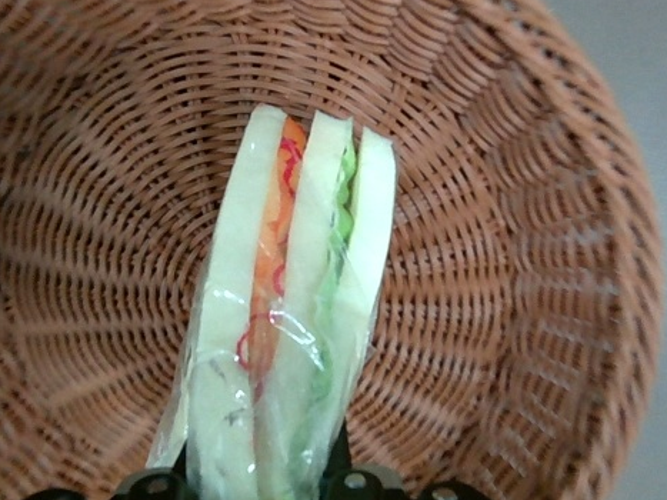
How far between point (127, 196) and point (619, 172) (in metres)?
0.18

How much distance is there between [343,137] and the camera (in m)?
0.17

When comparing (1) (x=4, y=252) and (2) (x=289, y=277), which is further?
(1) (x=4, y=252)

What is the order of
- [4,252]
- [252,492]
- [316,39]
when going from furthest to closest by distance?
[4,252]
[316,39]
[252,492]

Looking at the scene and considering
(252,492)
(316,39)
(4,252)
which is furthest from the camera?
(4,252)

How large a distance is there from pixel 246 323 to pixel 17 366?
157 mm

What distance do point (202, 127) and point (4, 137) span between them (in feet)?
0.25

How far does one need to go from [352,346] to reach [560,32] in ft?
0.38

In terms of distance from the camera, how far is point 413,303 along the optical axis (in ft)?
0.75

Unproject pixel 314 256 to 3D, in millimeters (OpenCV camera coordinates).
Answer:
(-5, 2, 153)

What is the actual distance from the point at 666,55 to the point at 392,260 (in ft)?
0.47

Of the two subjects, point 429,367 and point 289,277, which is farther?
point 429,367

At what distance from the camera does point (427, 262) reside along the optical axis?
22.6 centimetres

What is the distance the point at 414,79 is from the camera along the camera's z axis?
21.6 cm

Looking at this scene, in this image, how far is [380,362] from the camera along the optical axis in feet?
0.78

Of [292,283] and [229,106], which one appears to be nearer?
[292,283]

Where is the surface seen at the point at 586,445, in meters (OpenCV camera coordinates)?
(0.090, 0.069, 0.198)

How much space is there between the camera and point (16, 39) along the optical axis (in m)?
0.19

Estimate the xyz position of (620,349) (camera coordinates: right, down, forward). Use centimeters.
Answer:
(9.7, 3.3, 18.6)

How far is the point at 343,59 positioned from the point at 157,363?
0.15 m

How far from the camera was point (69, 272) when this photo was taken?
233 mm

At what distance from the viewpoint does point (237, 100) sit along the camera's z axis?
22.1 centimetres

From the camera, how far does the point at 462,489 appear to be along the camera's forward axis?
4.36 inches
